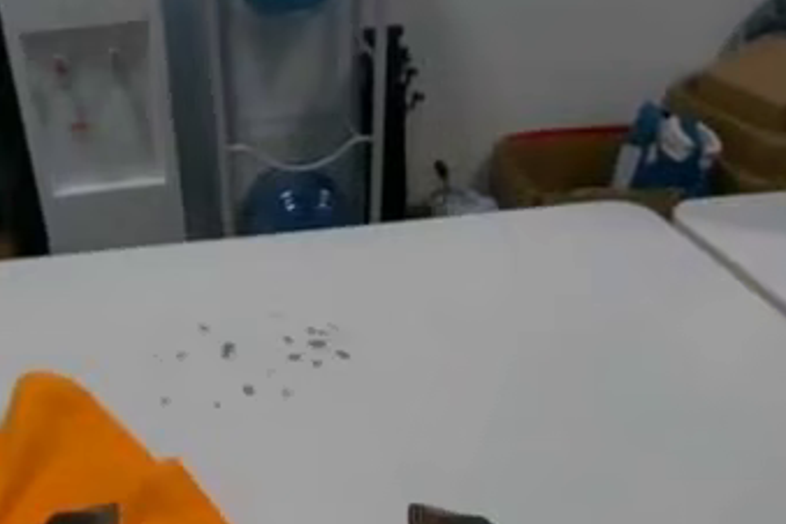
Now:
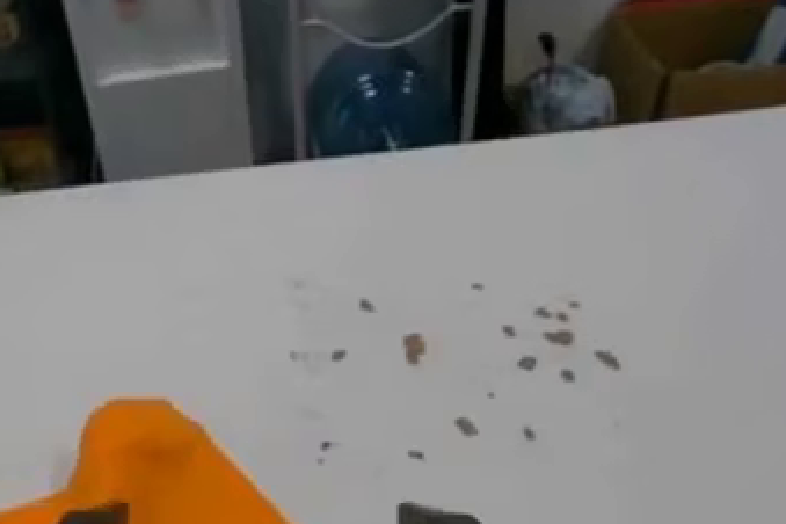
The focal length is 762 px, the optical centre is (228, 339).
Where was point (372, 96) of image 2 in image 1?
[292, 209]
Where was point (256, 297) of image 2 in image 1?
[133, 323]
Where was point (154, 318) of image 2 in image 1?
[66, 335]
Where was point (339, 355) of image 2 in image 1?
[180, 353]
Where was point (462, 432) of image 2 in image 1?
[245, 391]
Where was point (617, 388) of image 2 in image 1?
[341, 367]
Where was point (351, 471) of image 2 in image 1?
[175, 412]
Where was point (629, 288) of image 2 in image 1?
[365, 315]
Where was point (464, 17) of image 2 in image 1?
[368, 147]
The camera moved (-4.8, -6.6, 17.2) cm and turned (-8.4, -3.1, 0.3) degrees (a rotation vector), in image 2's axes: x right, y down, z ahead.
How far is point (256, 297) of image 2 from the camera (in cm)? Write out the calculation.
Match in image 1: (133, 323)
Lens distortion: small
Corrected for the turn = (133, 323) rotated by (8.4, 3.1, -0.3) degrees = (173, 211)
Shift in y = 211 − 297 = -86 px
Pixels from centre = 211 − 339 = -128 px
Depth = (focal length × move down − pixels from centre × move ahead) ÷ shift = (762 × (-6.6) − (-128) × 17.2) ÷ (-86) = (-5029.2 − (-2201.6)) ÷ (-86) = -2827.6 ÷ (-86) = 32.9 cm
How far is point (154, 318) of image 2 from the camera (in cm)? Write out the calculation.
Match in image 1: (66, 335)
Lens distortion: small
Corrected for the turn = (66, 335) rotated by (8.4, 3.1, -0.3) degrees = (107, 224)
Shift in y = 224 − 318 = -94 px
Pixels from centre = 224 − 339 = -115 px
Depth = (focal length × move down − pixels from centre × move ahead) ÷ shift = (762 × (-6.6) − (-115) × 17.2) ÷ (-94) = (-5029.2 − (-1978)) ÷ (-94) = -3051.2 ÷ (-94) = 32.5 cm
